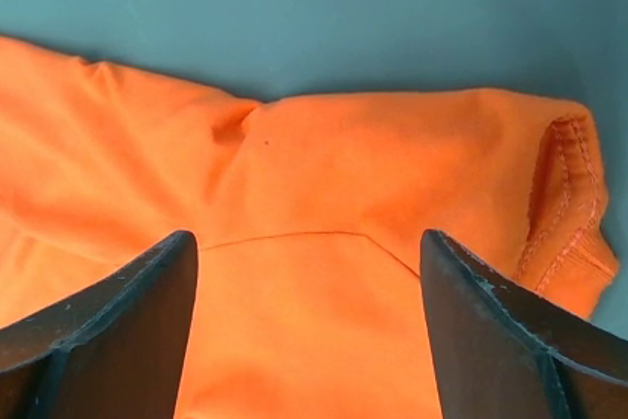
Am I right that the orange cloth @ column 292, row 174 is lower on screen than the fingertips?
no

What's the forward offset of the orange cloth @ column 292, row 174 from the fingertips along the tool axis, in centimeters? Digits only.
5.9

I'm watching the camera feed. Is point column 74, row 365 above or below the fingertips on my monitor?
below

